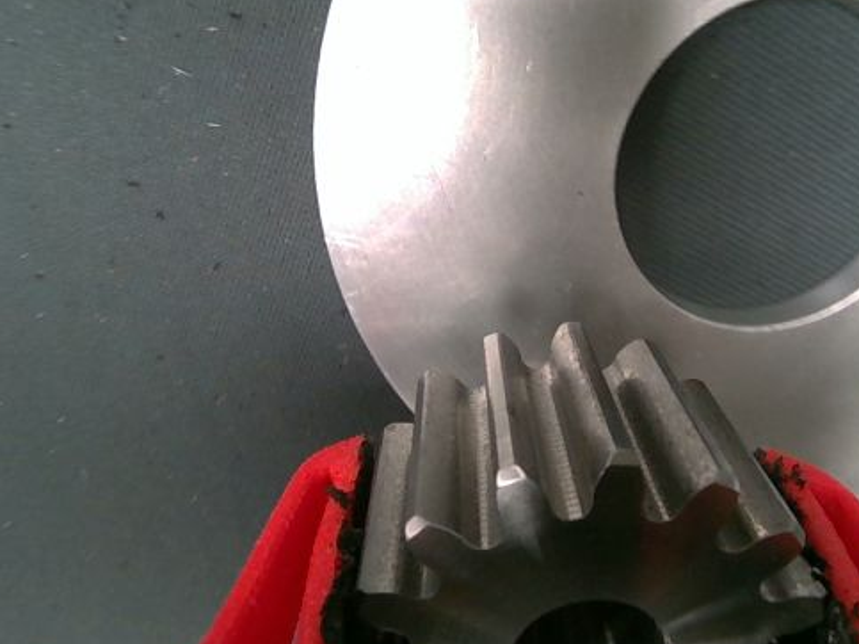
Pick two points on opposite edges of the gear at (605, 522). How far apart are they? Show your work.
True size ≈ 4.4 cm
Opposite edges: (369, 522), (795, 522)
Size in the image = 795 − 369 = 426 px
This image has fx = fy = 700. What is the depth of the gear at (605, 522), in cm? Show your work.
Depth = focal length × true size / size in the image = 700 × 4.4 / 426 = 7.2 cm
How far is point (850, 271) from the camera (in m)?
0.117
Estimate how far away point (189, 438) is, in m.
0.123
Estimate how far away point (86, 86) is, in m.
0.099
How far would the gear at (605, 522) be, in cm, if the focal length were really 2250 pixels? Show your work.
Depth = focal length × true size / size in the image = 2250 × 4.4 / 426 = 23.2 cm
